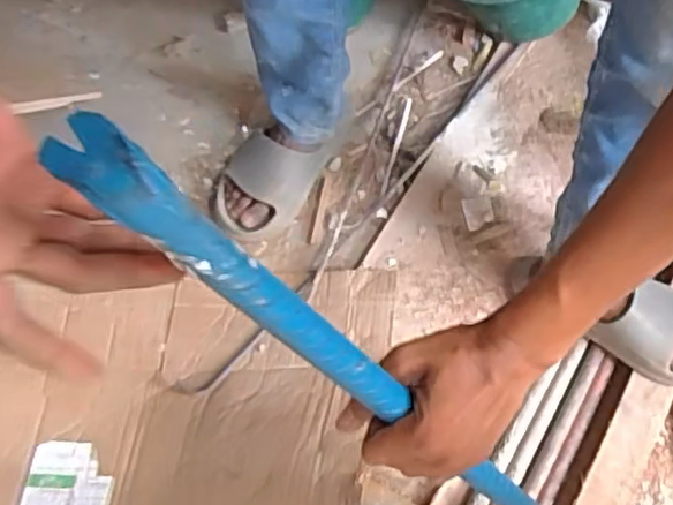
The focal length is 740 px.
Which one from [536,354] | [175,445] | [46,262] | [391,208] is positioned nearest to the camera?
[46,262]

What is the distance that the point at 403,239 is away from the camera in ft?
3.380

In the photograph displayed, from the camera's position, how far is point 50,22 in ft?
3.968

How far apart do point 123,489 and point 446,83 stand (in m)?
0.724

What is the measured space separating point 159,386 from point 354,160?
41.0 cm

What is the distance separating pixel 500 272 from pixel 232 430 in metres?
0.405

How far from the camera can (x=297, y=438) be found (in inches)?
34.46

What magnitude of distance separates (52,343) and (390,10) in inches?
38.92

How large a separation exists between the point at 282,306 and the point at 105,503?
654 millimetres

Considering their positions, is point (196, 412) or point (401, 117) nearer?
point (196, 412)

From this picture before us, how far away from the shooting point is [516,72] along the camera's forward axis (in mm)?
1138

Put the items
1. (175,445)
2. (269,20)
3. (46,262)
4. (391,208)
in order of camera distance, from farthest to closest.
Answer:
1. (391,208)
2. (175,445)
3. (269,20)
4. (46,262)

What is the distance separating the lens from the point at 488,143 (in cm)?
108.9

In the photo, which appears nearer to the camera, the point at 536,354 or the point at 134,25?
the point at 536,354

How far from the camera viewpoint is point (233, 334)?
3.294 feet

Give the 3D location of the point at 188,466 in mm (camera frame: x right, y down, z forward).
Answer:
(-169, 251, 913)

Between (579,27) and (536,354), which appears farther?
(579,27)

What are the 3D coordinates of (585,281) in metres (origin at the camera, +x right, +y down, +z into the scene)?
(0.142, 0.017, 0.406)

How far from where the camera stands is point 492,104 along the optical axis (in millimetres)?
1118

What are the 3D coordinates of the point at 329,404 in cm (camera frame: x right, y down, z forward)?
(-0.6, 18.0, 89.4)

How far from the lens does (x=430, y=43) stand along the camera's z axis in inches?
46.47

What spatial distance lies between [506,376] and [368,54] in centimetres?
83.2

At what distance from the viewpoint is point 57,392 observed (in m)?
0.973
